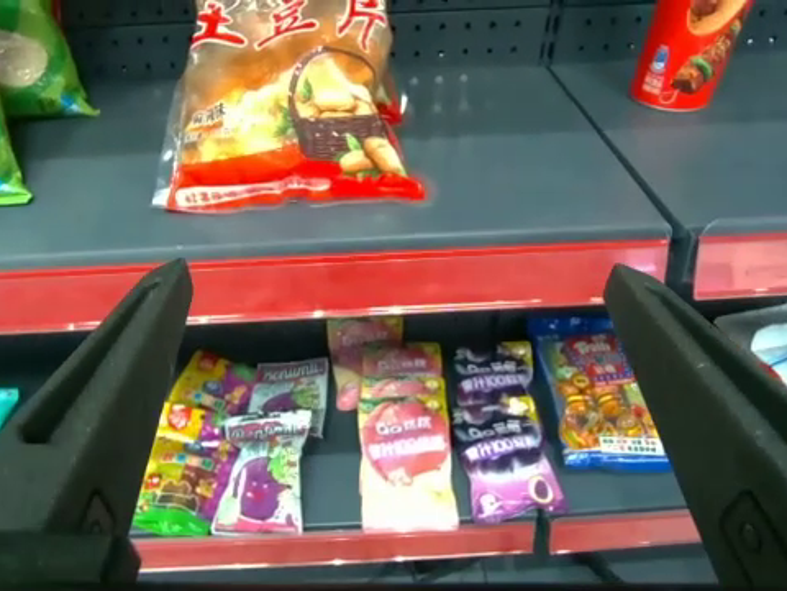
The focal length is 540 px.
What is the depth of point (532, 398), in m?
0.715
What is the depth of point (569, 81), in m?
0.506
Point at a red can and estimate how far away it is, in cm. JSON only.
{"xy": [696, 25], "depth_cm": 40.9}
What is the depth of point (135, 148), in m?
0.433
